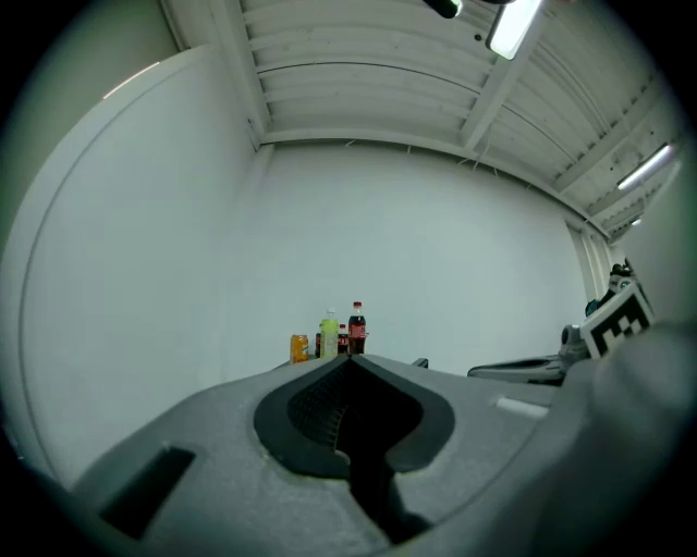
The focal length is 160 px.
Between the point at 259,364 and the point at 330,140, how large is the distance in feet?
6.241

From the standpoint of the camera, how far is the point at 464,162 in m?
1.326

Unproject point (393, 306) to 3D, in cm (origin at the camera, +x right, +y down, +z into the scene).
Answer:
(26.1, 17.8, 93.4)

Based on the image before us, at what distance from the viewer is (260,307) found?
907 mm

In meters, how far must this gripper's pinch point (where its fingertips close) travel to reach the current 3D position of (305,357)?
0.526

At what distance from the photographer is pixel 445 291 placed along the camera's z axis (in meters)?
0.965

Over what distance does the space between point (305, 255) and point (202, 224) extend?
657mm

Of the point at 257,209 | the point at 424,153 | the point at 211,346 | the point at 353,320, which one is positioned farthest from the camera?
the point at 424,153

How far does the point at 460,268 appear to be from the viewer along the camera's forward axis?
1009 millimetres

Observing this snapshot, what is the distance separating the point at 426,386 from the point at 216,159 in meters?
1.383

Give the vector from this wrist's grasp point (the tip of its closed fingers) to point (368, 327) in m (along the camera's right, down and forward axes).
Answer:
(0.102, 0.241, 0.787)

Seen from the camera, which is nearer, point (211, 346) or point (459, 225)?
point (211, 346)

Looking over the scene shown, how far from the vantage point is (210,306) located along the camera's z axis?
2.678ft

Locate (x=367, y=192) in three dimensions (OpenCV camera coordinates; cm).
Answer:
(13.8, -63.1, 114.8)

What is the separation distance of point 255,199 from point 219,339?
1.015 meters

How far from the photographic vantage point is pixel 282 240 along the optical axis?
1023 mm

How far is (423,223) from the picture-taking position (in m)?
1.090

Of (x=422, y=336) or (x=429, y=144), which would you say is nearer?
(x=422, y=336)

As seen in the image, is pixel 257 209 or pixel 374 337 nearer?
pixel 374 337

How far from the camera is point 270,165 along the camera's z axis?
1216 mm

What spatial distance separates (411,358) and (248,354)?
37.34 inches

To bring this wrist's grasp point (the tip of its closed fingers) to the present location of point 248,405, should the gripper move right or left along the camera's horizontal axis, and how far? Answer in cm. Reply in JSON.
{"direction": "left", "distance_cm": 4.8}

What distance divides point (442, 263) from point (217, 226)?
4.922 feet

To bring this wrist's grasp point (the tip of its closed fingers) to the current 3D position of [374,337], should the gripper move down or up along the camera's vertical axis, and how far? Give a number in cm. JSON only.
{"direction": "down", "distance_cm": 29.5}

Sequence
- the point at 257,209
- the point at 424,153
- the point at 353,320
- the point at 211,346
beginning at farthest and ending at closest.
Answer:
the point at 424,153 → the point at 257,209 → the point at 211,346 → the point at 353,320

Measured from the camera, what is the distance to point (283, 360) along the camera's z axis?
32.78 inches

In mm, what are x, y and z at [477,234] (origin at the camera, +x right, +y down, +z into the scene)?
(1018, -331, 1089)
